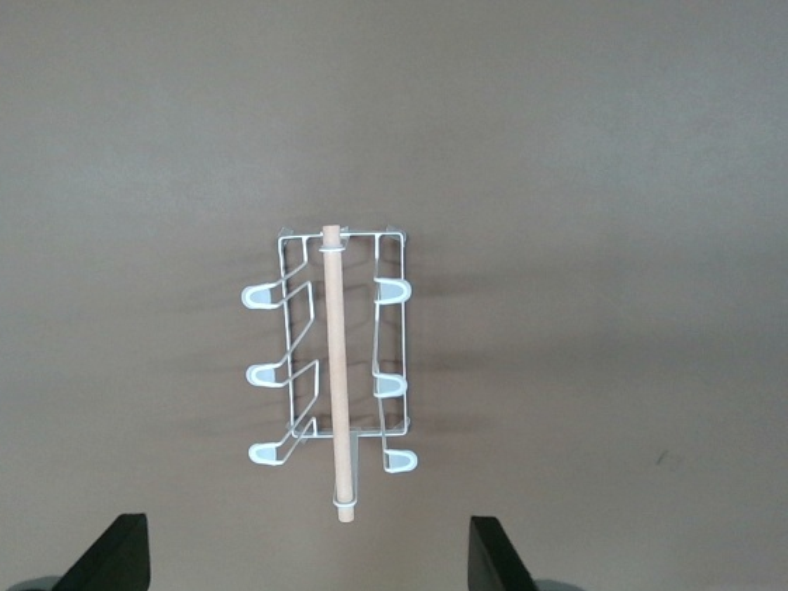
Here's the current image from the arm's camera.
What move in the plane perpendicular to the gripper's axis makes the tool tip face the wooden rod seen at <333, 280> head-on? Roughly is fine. right by 3 mm and up by 88 mm
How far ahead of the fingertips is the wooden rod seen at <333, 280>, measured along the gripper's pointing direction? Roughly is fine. approximately 261 mm
